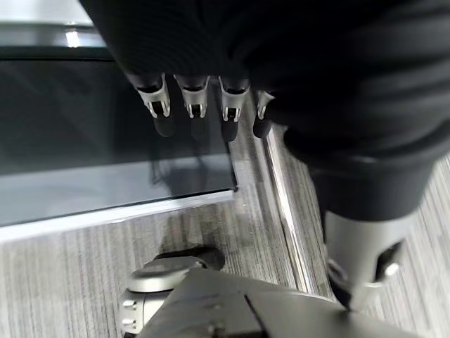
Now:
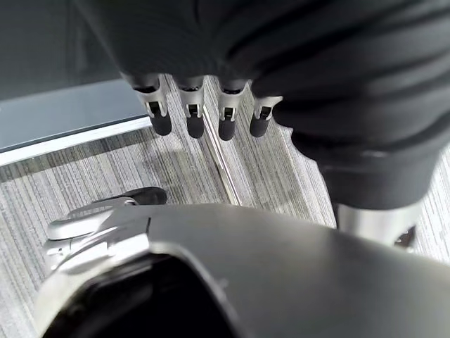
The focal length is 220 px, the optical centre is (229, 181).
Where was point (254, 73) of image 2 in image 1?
on the gripper
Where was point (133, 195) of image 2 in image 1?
[197, 254]
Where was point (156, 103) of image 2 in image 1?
on the gripper
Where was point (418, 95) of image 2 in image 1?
on the gripper
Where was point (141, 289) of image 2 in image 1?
out of view
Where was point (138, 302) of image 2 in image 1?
out of view
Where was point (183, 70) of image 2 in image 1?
on the gripper
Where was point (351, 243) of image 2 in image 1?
on the gripper
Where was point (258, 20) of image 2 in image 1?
on the gripper
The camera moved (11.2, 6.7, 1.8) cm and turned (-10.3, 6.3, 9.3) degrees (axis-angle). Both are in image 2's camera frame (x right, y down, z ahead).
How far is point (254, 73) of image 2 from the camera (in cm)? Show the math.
In image 1: it moves with the camera, so can't triangulate
Estimated depth: about 6.6 cm
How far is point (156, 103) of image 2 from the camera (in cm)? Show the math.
In image 1: it moves with the camera, so can't triangulate
Estimated depth: about 15.9 cm
